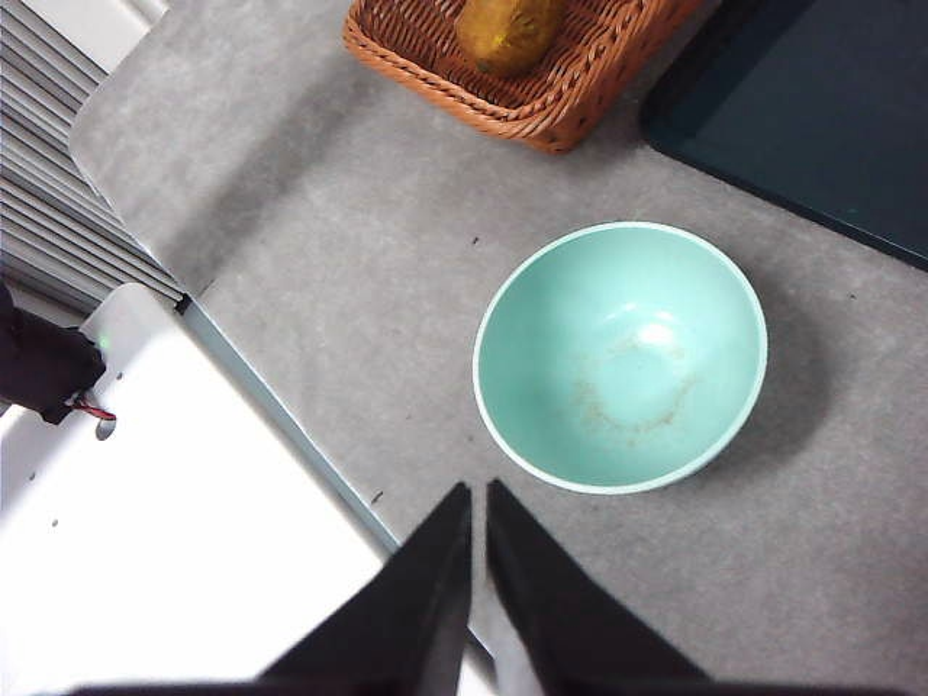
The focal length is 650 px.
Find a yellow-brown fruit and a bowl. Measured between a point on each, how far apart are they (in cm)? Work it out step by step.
Yellow-brown fruit: at (506, 28), depth ≈ 38.0 cm
Bowl: at (619, 355), depth ≈ 32.2 cm
Difference in the image plane ≈ 19.6 cm
Depth difference = 38.0 - 32.2 = 5.8 cm
Total distance = √(difference in the image plane² + depth difference²) = √(19.6² + 5.8²) = 20.4 cm
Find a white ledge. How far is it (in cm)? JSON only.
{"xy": [189, 522], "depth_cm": 38.9}
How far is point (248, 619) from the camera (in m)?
0.348
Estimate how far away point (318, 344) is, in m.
0.406
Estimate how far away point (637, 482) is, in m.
0.266
